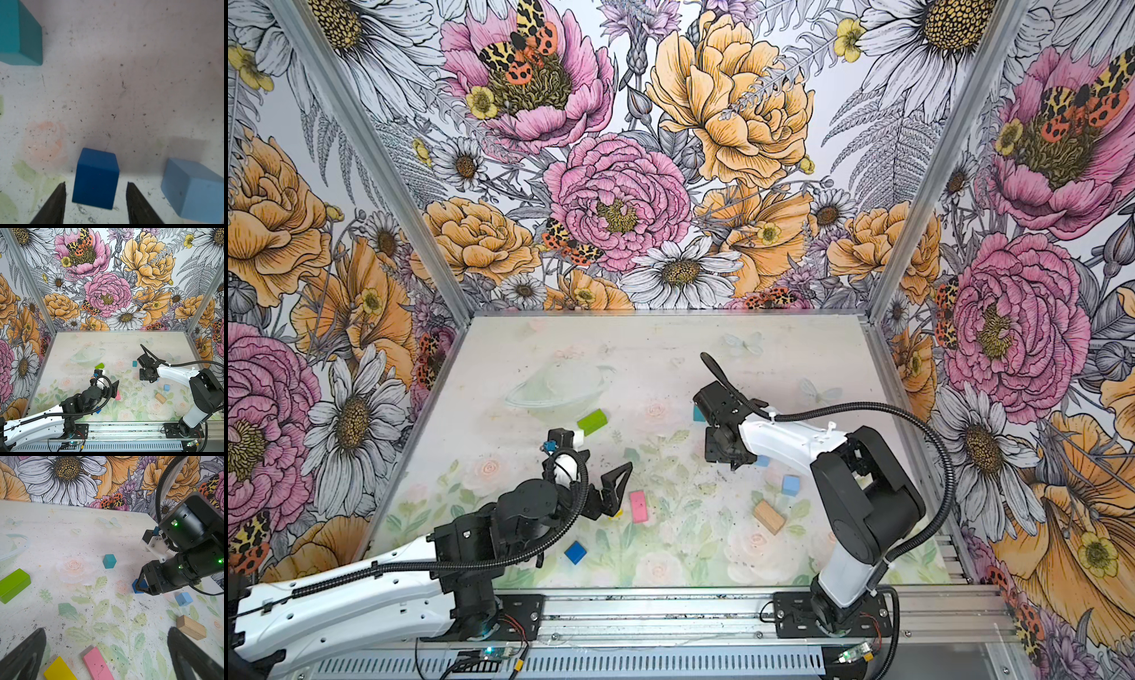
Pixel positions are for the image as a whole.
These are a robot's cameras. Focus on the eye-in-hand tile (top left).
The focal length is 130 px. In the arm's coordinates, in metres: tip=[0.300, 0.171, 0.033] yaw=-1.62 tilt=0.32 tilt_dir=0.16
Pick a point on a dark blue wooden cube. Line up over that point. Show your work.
Dark blue wooden cube: pixel (97, 166)
Spot straight below the gripper: (94, 189)
Offset right in the image ≈ 0.002 m
Offset up in the image ≈ 0.019 m
Image right, in the arm's axes = (cos(yaw), sin(yaw)) = (cos(-1.62), sin(-1.62)) = (-0.049, -0.999)
Image up, in the arm's axes = (-sin(yaw), cos(yaw)) = (0.999, -0.049)
Move = offset right × image right + offset up × image up = 0.002 × (-0.049, -0.999) + 0.019 × (0.999, -0.049) = (0.019, -0.003) m
New position = tip + move = (0.300, 0.171) + (0.019, -0.003) = (0.319, 0.168) m
Length of the move = √(0.019² + (-0.003)²) = 0.019 m
Already lined up (within 0.02 m)? 0.019 < 0.02, so yes
